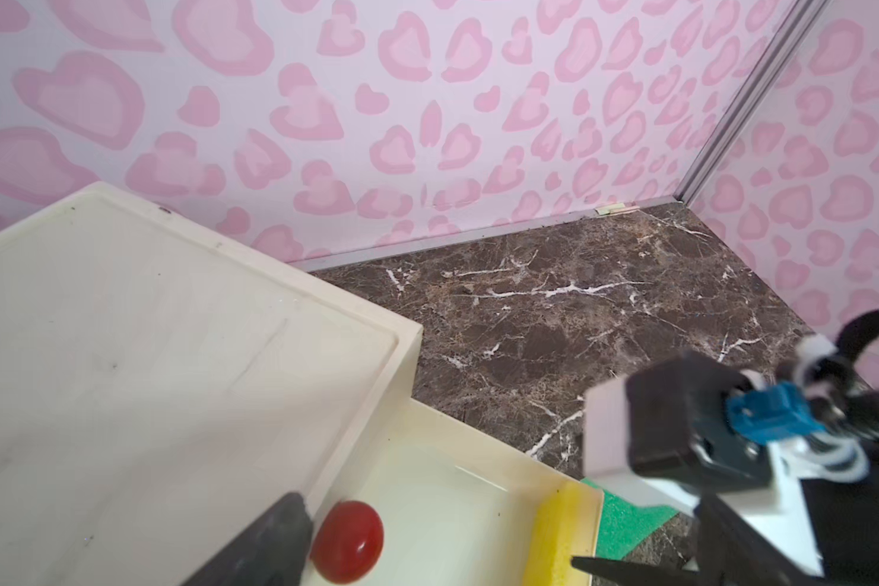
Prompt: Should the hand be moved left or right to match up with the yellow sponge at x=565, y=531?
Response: right

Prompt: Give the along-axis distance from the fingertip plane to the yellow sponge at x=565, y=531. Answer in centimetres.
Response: around 9.8 centimetres

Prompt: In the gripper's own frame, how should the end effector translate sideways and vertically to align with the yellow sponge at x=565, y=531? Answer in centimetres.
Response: right by 4.2 centimetres, then down by 15.4 centimetres

